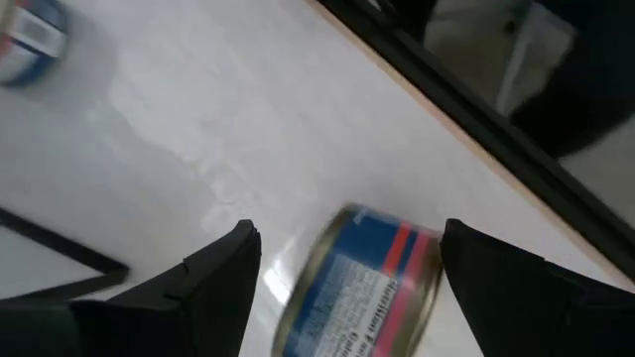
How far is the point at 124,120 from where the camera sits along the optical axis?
0.225 m

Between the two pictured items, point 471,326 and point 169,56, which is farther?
point 169,56

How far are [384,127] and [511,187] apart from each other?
78 millimetres

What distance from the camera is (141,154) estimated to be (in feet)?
0.720

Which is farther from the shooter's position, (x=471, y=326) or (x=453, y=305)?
(x=453, y=305)

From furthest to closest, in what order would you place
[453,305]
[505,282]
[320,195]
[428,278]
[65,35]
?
[65,35], [320,195], [453,305], [428,278], [505,282]

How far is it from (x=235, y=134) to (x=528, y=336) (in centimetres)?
18.7

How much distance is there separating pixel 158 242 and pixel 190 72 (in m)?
0.117

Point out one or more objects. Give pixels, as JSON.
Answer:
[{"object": "blurred blue-and-red-labelled tin", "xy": [362, 288]}]

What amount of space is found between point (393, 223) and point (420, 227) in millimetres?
11

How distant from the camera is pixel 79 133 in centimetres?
22.8

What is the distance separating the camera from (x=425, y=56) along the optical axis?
0.184 metres

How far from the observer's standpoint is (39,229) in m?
0.223

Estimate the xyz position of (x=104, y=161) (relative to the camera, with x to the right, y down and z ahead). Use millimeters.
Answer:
(-151, -15, 223)

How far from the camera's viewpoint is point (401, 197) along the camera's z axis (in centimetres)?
18.5

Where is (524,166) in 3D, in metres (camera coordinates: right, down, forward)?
(0.107, -0.008, 0.167)

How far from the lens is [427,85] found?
18.4cm

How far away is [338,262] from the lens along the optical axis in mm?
105
